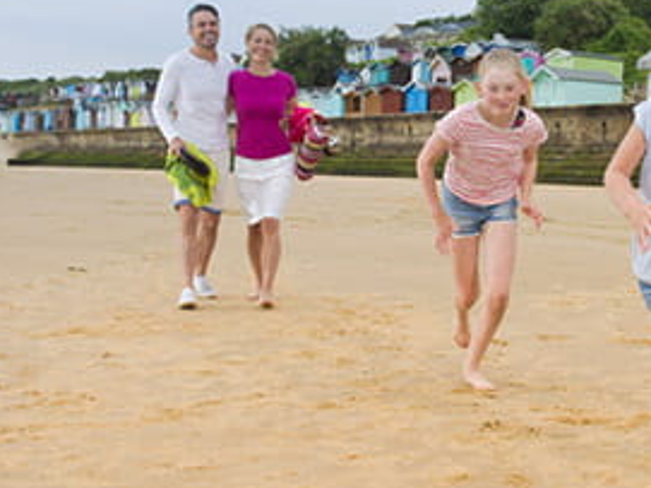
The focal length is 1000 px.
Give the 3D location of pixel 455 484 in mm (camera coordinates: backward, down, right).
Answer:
(-3742, 898, 490)

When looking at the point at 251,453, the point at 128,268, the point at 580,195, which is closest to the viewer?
the point at 251,453

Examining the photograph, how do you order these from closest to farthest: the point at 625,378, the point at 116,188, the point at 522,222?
the point at 625,378
the point at 522,222
the point at 116,188

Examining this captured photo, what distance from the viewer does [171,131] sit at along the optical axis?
8.18 metres

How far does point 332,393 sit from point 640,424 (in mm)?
1578

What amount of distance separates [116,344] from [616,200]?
3979 millimetres

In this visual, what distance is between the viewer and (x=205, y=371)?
227 inches

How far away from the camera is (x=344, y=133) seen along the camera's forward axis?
5043cm

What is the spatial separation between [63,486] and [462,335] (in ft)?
8.50

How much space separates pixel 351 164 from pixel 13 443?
3801cm

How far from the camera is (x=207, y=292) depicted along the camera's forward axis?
8449 millimetres

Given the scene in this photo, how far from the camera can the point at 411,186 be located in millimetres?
31810

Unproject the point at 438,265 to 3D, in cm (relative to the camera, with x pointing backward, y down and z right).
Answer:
(-1096, 24, 125)

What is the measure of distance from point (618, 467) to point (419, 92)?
52.7 meters

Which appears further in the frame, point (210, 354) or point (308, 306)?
point (308, 306)

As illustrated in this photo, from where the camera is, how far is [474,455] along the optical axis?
4.09 m

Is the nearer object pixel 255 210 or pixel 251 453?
pixel 251 453

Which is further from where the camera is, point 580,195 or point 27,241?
point 580,195

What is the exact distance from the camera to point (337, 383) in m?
5.44

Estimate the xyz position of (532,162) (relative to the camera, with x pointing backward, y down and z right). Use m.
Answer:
(-5.63, -0.47, 1.19)

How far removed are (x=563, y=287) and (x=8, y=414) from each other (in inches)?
222

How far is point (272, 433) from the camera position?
4.49m

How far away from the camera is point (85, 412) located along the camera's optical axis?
4.93 metres
